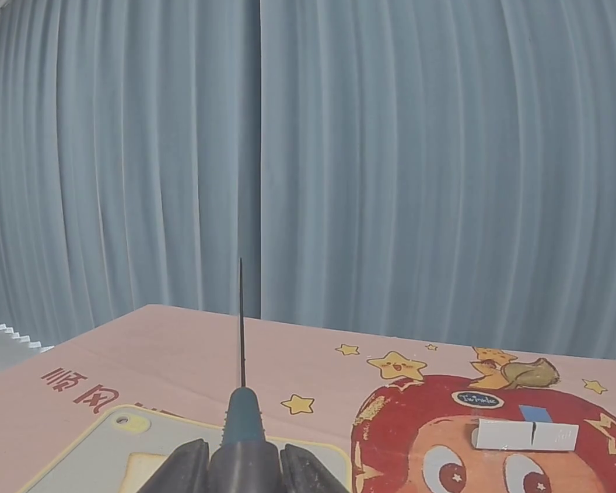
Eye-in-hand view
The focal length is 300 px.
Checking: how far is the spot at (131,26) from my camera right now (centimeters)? Close to 104.9 centimeters.
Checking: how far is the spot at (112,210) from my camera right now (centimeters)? Close to 123.8 centimeters.
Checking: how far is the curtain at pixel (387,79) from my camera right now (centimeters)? Close to 87.8 centimeters.
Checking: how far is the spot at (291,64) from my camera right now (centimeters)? Close to 94.8 centimeters.
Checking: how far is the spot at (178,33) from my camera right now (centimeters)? Close to 101.9 centimeters.
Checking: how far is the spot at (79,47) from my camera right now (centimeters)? Close to 115.2 centimeters.
